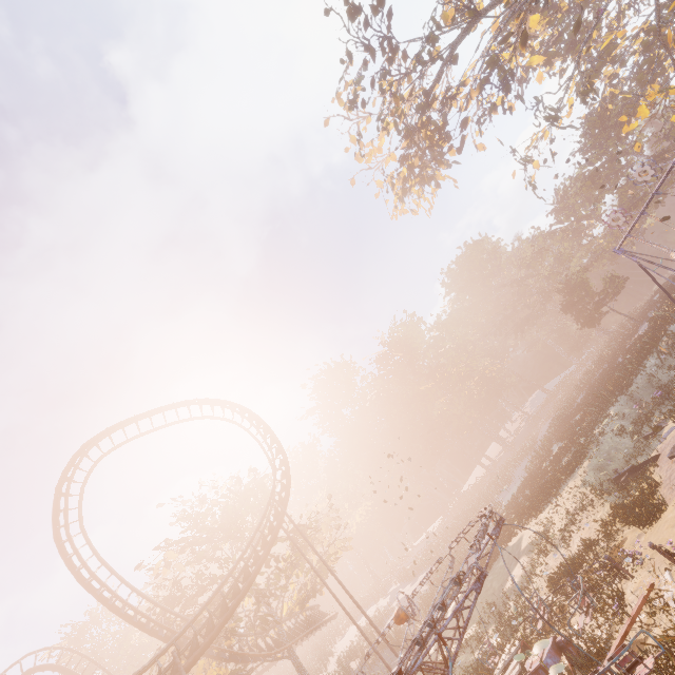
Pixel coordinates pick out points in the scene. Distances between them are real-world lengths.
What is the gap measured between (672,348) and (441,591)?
28198 mm

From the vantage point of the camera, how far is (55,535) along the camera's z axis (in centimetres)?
1950

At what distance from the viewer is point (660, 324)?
25.8 meters

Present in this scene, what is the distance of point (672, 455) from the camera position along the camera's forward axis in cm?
1318

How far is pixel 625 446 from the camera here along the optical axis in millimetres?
17703

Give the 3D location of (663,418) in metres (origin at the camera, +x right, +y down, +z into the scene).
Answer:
(15.78, 3.90, 16.31)

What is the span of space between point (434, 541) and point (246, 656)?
35.5 meters

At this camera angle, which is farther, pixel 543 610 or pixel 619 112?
pixel 619 112

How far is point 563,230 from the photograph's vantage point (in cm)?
5200

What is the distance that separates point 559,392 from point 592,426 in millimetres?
58962

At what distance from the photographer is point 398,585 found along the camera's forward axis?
46719 mm

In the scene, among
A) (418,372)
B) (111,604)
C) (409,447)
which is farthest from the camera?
(418,372)

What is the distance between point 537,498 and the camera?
74.8ft

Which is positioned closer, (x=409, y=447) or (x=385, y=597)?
(x=385, y=597)

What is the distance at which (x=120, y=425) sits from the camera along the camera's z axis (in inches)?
912

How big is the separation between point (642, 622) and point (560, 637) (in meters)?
2.57

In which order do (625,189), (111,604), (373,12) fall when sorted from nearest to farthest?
(373,12) → (111,604) → (625,189)

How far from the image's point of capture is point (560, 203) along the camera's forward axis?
55.9 m

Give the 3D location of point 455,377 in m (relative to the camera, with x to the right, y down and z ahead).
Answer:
(24.37, 8.20, 69.94)

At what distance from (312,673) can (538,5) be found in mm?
80658

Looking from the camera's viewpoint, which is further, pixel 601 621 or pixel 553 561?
pixel 553 561

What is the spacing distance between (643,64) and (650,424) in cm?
3628

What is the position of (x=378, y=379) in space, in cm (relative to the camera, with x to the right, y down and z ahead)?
(870, 893, 7231)
